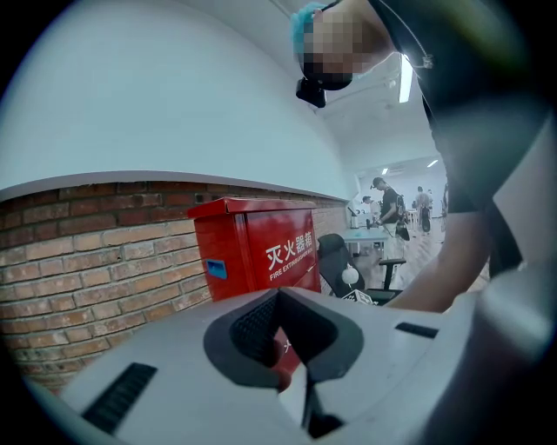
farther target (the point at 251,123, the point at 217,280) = the point at 251,123
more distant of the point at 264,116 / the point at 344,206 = the point at 344,206
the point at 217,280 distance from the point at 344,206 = 295.8 centimetres
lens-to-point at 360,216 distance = 264.7 centimetres
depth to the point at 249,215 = 22.0 centimetres
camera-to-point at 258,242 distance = 23.1 centimetres
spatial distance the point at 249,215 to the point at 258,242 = 5.2 centimetres
